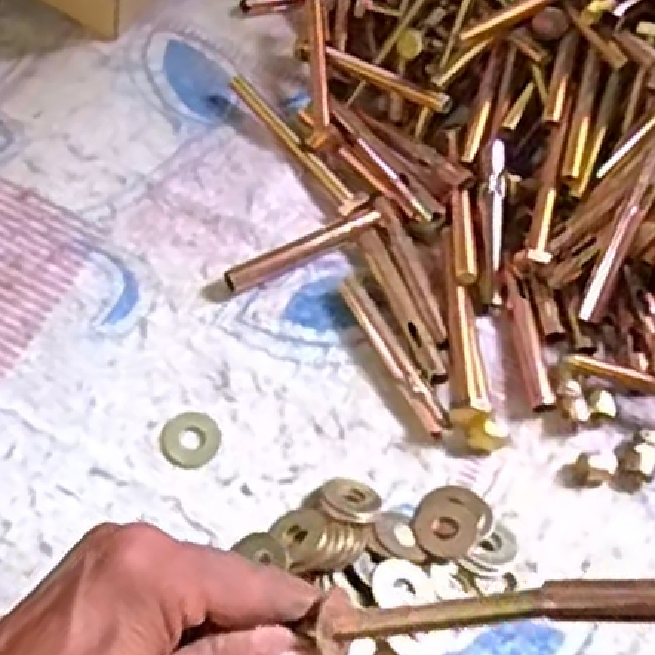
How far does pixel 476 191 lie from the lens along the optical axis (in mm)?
481

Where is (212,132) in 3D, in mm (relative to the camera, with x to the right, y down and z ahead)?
(-63, -107, 507)

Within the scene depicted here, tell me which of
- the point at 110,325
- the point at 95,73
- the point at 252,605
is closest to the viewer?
the point at 252,605

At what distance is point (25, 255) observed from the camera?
45.2 centimetres

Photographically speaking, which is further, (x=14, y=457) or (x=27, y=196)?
(x=27, y=196)

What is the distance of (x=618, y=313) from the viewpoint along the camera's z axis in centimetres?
46.6

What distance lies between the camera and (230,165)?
0.50 meters

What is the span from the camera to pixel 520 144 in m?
0.52

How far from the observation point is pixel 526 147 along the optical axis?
0.52 m

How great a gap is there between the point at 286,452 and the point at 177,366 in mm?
64

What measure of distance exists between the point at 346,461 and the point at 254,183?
0.16m

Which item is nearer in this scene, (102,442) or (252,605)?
(252,605)

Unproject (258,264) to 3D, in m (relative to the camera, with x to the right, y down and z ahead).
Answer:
(-0.034, -0.031, 0.463)

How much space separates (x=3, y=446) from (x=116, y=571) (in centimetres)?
14.9

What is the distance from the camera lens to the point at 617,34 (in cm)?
46.4

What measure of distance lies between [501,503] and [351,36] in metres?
0.28

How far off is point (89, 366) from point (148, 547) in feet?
0.55

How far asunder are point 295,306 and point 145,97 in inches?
6.03

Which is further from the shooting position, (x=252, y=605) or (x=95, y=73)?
(x=95, y=73)

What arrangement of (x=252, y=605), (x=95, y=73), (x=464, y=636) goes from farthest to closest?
(x=95, y=73) > (x=464, y=636) > (x=252, y=605)

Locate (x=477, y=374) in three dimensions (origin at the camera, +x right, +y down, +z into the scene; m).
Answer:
(0.066, 0.020, 0.441)

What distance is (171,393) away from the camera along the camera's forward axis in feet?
1.40

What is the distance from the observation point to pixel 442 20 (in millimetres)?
506
